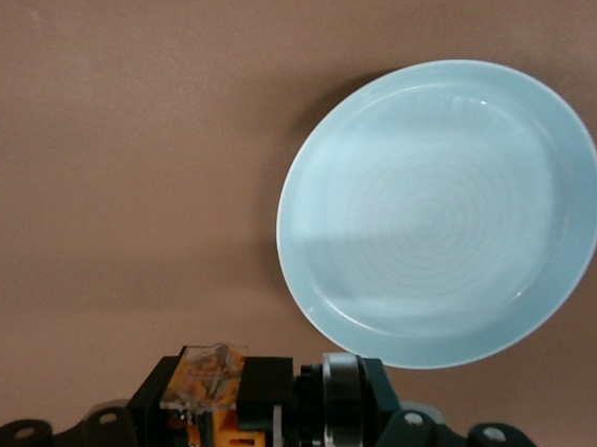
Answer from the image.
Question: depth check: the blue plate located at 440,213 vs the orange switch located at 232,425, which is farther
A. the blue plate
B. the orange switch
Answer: A

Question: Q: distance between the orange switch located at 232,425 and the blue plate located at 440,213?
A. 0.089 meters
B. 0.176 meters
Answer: B

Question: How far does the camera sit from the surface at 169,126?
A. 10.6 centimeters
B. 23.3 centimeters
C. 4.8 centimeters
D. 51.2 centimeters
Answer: B

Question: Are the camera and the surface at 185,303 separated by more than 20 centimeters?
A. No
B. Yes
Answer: B

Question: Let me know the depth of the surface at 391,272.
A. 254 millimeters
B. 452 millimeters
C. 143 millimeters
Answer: A

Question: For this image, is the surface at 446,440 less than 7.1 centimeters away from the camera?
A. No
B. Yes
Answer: A

